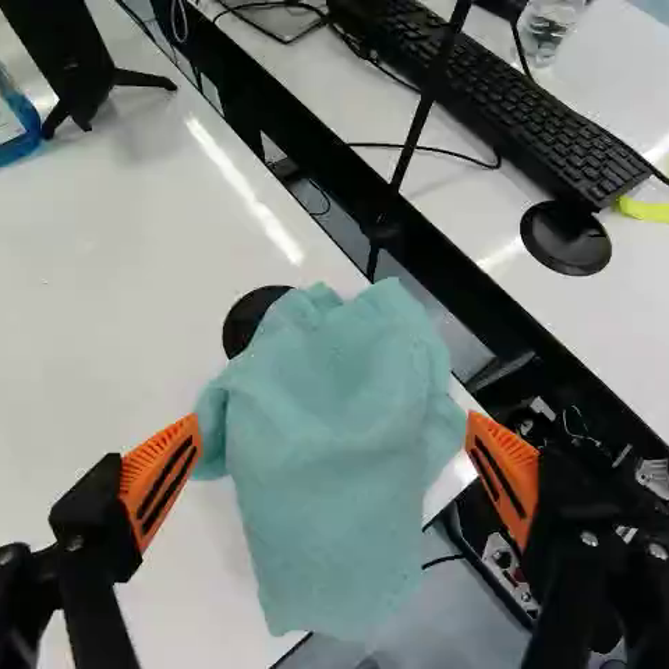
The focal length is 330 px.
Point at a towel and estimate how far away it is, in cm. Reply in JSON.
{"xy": [335, 460], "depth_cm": 16.9}
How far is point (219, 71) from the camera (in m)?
0.456
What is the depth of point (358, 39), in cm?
41.5
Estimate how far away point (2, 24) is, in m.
0.425
